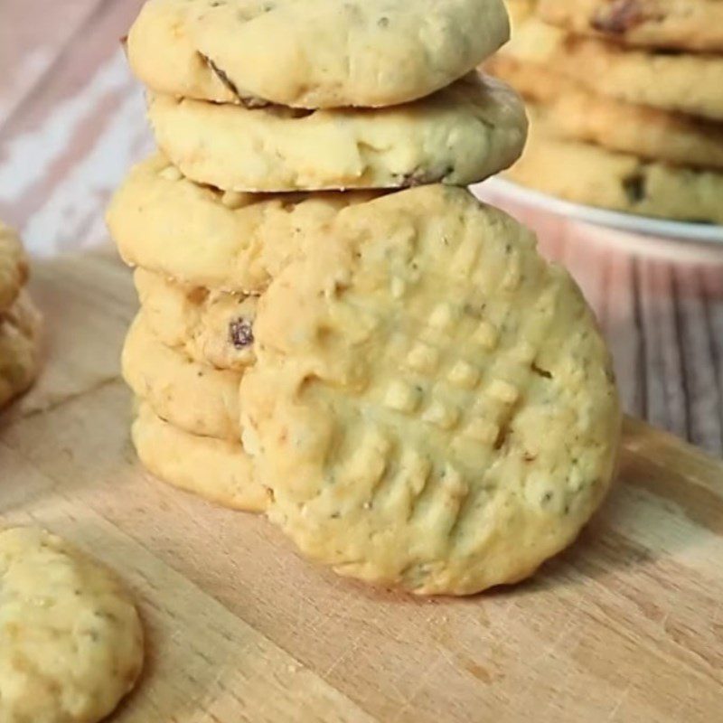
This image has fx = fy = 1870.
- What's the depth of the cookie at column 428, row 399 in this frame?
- 27.4 cm.
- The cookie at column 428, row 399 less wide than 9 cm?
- Yes.
